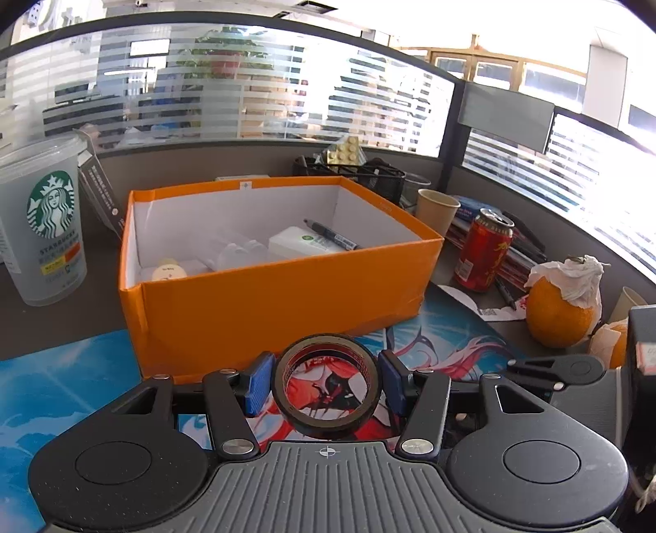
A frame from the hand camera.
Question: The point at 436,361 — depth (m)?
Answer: 0.294 meters.

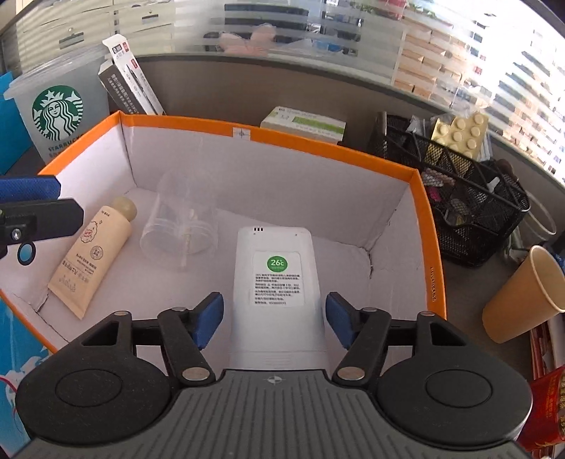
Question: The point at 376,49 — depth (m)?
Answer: 0.228 meters.

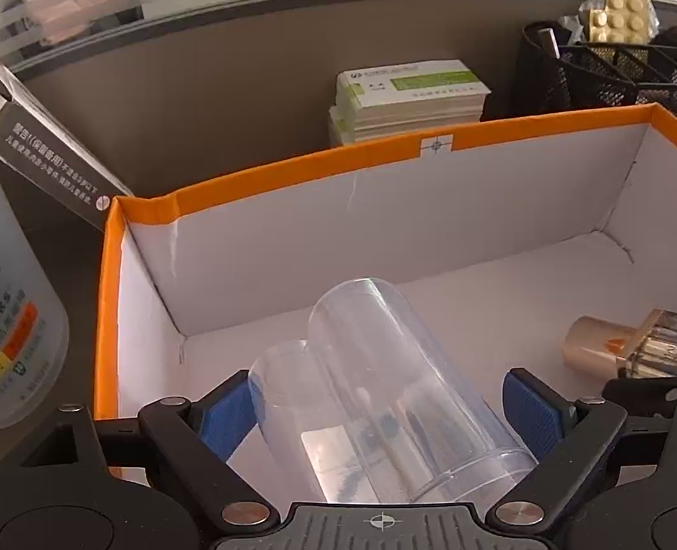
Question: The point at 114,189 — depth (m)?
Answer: 0.252 meters.

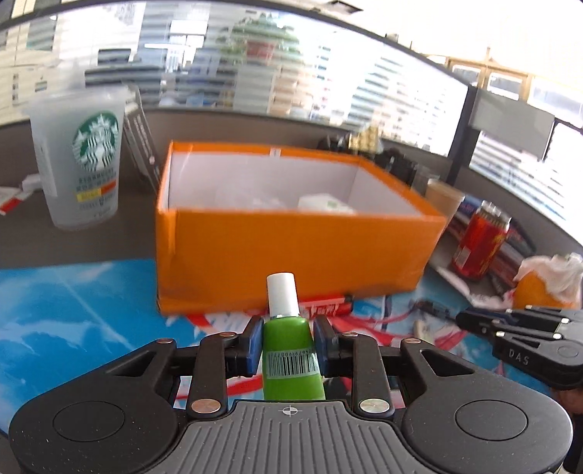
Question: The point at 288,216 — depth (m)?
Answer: 0.213 meters.

